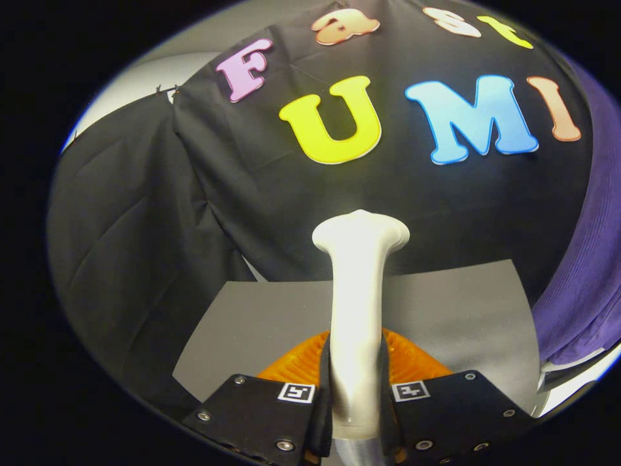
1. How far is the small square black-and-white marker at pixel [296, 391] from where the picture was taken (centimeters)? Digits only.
6.2
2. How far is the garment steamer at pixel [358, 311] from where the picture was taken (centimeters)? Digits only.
11.8
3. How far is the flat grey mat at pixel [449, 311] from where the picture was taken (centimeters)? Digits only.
17.9
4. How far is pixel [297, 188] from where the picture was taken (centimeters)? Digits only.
72.8
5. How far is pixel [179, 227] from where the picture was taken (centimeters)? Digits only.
76.9
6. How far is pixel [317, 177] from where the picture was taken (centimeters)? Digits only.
68.4
